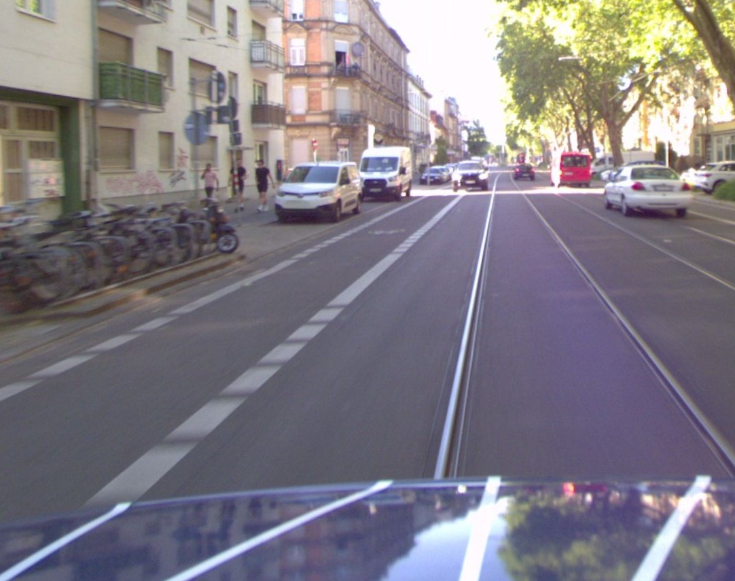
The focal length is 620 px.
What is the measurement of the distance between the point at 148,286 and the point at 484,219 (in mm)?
10099

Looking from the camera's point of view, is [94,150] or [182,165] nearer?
[94,150]

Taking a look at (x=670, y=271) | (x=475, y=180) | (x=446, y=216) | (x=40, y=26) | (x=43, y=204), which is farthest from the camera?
(x=475, y=180)

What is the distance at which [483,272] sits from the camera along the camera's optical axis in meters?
9.51

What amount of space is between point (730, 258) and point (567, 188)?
80.9 feet

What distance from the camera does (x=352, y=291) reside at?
9.04m

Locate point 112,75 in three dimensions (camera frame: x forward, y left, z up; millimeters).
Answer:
(17624, 6680, 5865)

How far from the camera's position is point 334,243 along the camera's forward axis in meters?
14.8

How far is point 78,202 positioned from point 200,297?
9.84 meters

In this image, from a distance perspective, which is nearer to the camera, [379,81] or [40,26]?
[40,26]

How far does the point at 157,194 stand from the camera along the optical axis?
21.4 meters

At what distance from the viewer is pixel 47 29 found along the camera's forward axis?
622 inches

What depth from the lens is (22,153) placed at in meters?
16.4

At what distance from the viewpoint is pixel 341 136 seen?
4700 centimetres

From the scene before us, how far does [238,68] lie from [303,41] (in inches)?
842

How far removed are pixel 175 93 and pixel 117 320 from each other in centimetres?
1539

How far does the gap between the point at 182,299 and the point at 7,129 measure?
362 inches

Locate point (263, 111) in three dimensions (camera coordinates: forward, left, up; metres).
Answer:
(27.98, 4.40, 7.95)

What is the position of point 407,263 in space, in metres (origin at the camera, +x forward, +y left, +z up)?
(11.03, -0.77, 0.48)

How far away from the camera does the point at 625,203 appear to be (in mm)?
15463

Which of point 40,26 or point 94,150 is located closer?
point 40,26

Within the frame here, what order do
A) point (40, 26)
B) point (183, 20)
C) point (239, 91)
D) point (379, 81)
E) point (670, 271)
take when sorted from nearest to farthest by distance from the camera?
1. point (670, 271)
2. point (40, 26)
3. point (183, 20)
4. point (239, 91)
5. point (379, 81)

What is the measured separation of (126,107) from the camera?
60.6 feet
